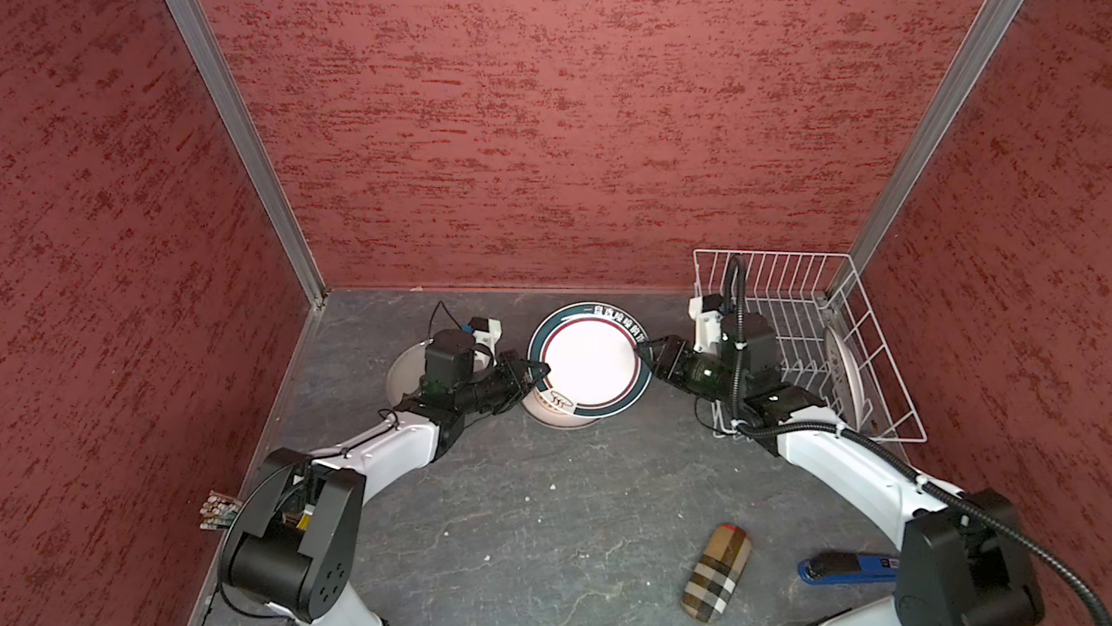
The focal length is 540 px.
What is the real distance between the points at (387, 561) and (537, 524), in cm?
24.4
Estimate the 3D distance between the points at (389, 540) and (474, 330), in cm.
36.8
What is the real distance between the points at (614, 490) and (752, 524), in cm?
23.4
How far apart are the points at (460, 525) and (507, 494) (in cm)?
9.2
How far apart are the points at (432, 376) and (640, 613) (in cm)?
47.1
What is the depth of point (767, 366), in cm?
67.6
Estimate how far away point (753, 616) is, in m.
0.814
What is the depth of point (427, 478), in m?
0.950
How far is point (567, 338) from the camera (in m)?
0.915
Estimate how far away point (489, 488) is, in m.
0.943
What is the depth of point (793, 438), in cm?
60.4
